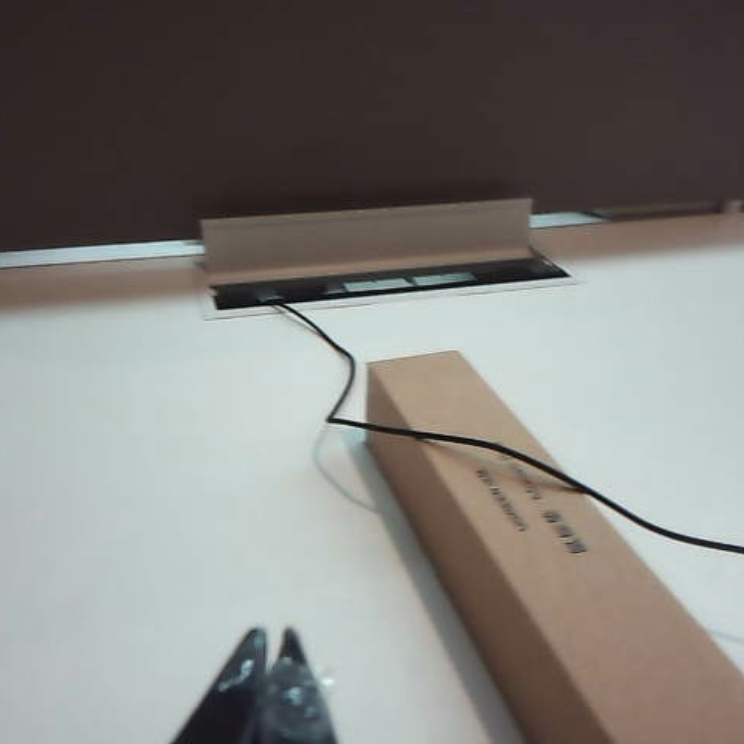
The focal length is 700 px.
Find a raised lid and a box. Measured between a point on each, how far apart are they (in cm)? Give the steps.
Raised lid: pixel (368, 248), depth: about 78.0 cm
Box: pixel (530, 558), depth: about 31.9 cm
Offset in the image plane: about 23.0 cm
Depth offset = 78.0 - 31.9 = 46.1 cm
Distance = sqrt(offset in the image plane^2 + depth offset^2) = sqrt(23.0^2 + 46.1^2) = 51.5 cm
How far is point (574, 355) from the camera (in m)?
0.613
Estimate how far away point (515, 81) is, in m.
0.747
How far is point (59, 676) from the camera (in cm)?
33.6
